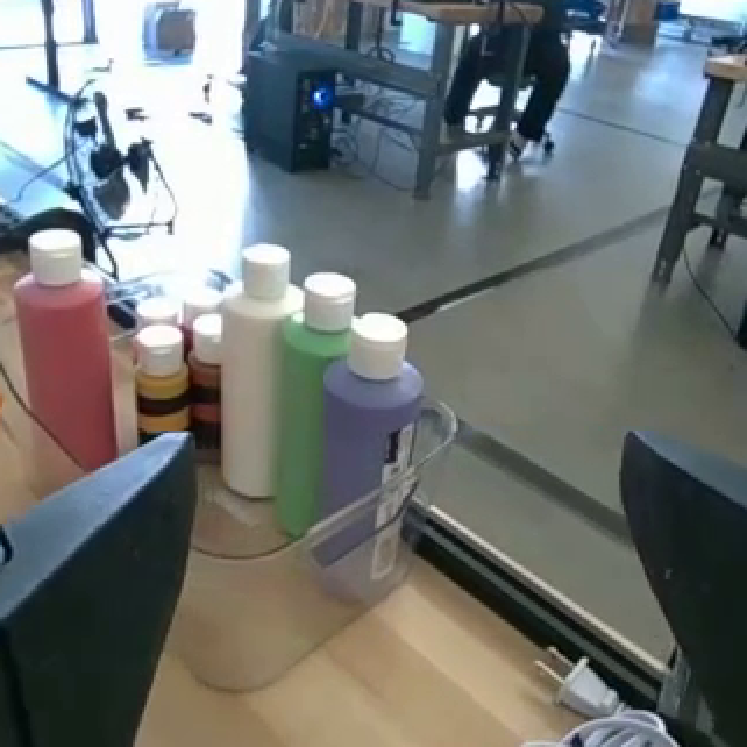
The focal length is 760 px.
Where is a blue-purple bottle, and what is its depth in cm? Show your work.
Pixel: (373, 382)
Opposite edges: (324, 444), (410, 447)
Size in the image = √((410 - 324)² + (447 - 444)²) = 86 px
Actual size ≈ 4.4 cm
Distance = focal length · actual size / size in the image = 760 · 4.4 / 86 = 38.9 cm
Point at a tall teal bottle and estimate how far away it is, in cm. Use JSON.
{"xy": [317, 331], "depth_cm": 39.9}
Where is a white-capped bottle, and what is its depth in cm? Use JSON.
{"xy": [264, 299], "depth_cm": 42.6}
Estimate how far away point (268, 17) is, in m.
3.869
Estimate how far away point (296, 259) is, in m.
2.734
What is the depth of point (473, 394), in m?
2.107
